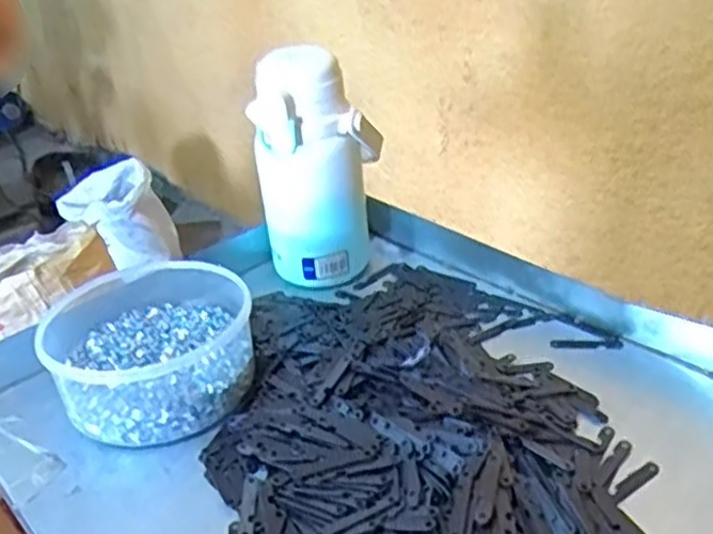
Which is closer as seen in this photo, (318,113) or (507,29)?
(318,113)

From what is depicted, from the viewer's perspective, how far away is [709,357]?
51.9cm

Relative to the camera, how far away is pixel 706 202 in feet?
4.29

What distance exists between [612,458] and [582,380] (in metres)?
0.08

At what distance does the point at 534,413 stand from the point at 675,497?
0.317 feet

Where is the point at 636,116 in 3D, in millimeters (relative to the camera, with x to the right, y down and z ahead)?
(490, -262, 1332)

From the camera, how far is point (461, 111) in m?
1.67

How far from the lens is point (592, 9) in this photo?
1.32 m

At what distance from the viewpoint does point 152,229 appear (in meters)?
2.33

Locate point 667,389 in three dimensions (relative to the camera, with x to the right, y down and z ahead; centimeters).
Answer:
(21.3, 8.3, 52.0)

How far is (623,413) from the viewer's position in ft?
1.65

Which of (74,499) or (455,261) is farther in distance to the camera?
(455,261)

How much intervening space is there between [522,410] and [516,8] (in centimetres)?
114.1

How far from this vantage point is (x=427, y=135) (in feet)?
5.92

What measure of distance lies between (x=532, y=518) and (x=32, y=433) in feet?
1.20

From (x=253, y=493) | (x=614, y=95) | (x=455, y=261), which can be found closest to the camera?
(x=253, y=493)

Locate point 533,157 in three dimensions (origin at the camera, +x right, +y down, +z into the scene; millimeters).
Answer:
(360, -223, 1552)

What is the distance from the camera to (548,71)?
1.44 metres

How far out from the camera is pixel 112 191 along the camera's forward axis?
231.2cm

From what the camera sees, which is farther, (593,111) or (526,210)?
(526,210)

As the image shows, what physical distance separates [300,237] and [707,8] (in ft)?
2.73

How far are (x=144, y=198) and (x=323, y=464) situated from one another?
1852 millimetres

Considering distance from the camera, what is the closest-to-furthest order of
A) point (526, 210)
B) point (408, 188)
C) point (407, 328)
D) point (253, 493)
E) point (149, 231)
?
point (253, 493), point (407, 328), point (526, 210), point (408, 188), point (149, 231)
